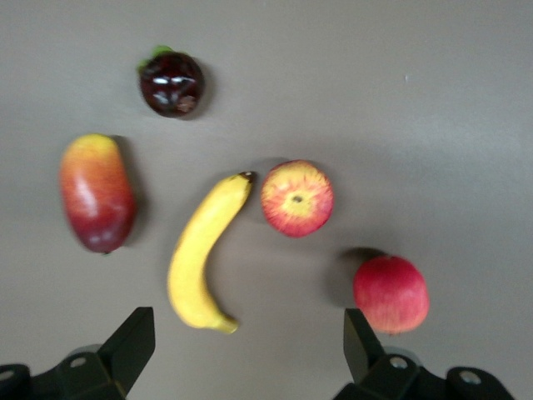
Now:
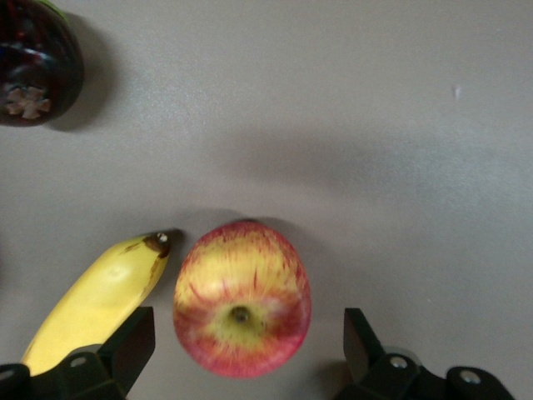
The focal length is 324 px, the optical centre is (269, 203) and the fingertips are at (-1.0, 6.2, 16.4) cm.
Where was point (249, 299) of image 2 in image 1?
[302, 188]
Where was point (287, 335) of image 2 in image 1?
[322, 208]
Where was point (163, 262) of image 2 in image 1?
[250, 185]
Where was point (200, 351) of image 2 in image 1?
[278, 220]
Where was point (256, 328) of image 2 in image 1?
[306, 206]
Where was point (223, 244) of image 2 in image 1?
[286, 166]
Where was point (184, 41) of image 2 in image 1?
[251, 65]
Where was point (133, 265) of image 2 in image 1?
[236, 186]
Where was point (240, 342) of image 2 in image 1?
[299, 214]
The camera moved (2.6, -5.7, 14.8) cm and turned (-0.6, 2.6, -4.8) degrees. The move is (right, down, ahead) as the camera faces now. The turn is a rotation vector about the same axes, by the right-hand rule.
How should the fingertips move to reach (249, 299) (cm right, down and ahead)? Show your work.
Same point in image 1: (302, 188)
Lens distortion: small
Without the rotation = (302, 188) rotated by (0.6, -2.6, 4.8) degrees = (289, 187)
Parallax in y = 187 - 299 = -112 px
Pixels from centre = 187 - 203 = -16 px
Depth = (focal length * move down - pixels from centre * move ahead) / parallax = (324 * (-5.7) - (-16) * 14.8) / (-112) = (-1846.8 - (-236.8)) / (-112) = -1610 / (-112) = 14.4 cm
Right of the camera = (x - centre x) * depth / focal length = (249 - 269) * 14.4 / 324 = -0.9 cm
Down from the camera = (y - centre y) * depth / focal length = (299 - 203) * 14.4 / 324 = 4.3 cm
Offset = (right, down, depth) - fingertips = (-0.9, 4.3, 14.4) - (-1.0, 6.2, 16.4) = (0.1, -1.9, -2.0) cm
Between the fingers? no
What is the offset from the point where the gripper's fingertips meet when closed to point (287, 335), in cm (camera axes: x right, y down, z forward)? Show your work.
Same point in image 1: (322, 208)
Lens distortion: small
Without the rotation = (322, 208) rotated by (0.6, -2.6, 4.8) degrees = (307, 208)
Parallax in y = 208 - 335 = -127 px
Pixels from centre = 208 - 203 = 5 px
Depth = (focal length * move down - pixels from centre * move ahead) / parallax = (324 * (-5.7) - 5 * 14.8) / (-127) = (-1846.8 - 74) / (-127) = -1920.8 / (-127) = 15.1 cm
Right of the camera = (x - centre x) * depth / focal length = (287 - 269) * 15.1 / 324 = 0.8 cm
Down from the camera = (y - centre y) * depth / focal length = (335 - 203) * 15.1 / 324 = 6.2 cm
Offset = (right, down, depth) - fingertips = (0.8, 6.2, 15.1) - (-1.0, 6.2, 16.4) = (1.8, 0.0, -1.3) cm
Between the fingers? yes
